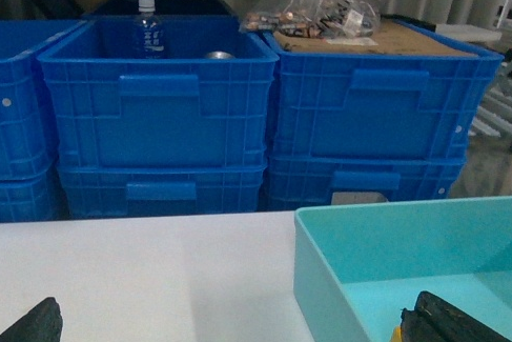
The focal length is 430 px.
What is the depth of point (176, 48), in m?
0.923
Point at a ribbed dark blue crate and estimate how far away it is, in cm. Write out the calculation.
Location: (185, 109)
Edge pixels: (52, 94), (267, 92)
Size in the image = √((267 − 52)² + (94 − 92)²) = 215 px
Real size ≈ 28.9 cm
Distance from the camera = focal length × real size ÷ size in the image = 430 × 28.9 ÷ 215 = 57.8 cm
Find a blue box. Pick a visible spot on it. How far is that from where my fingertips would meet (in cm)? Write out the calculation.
Where the fingertips would meet: at (238, 304), depth ≈ 10.0 cm
Blue box: at (113, 192), depth ≈ 64.1 cm
Ahead = object depth − fingertip depth = 64.1 − 10.0 = 54.1 cm
Right of the fingertips ≈ -14.2 cm
Down from the fingertips ≈ -4.8 cm
Total distance = √(ahead² + right² + down²) = √(54.1² + (-14.2)² + (-4.8)²) = 56.1 cm
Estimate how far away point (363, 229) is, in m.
0.441
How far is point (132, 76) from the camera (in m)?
0.544
